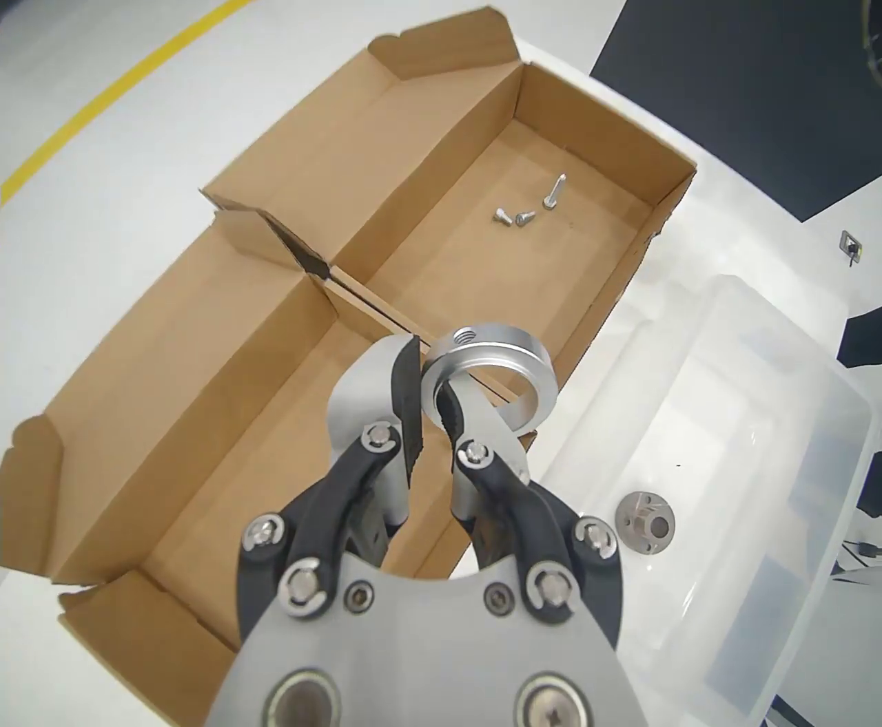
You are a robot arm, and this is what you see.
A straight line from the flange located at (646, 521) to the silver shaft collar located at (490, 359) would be twenty-seven centimetres long.
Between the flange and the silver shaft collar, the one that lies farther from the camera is the flange.
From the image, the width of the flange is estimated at five centimetres.
